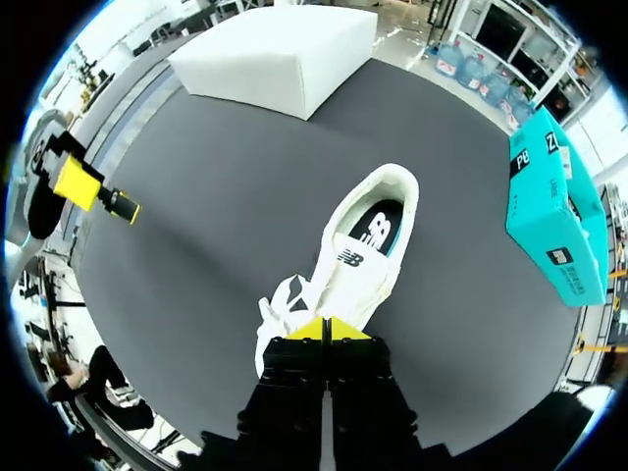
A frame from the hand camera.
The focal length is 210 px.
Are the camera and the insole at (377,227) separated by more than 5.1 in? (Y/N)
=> Y.
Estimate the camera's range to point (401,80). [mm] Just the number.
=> 341
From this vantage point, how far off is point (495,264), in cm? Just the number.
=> 26.5
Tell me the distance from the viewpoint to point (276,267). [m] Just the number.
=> 0.265
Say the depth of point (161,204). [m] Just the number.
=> 0.285
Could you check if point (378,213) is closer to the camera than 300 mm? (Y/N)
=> Y.
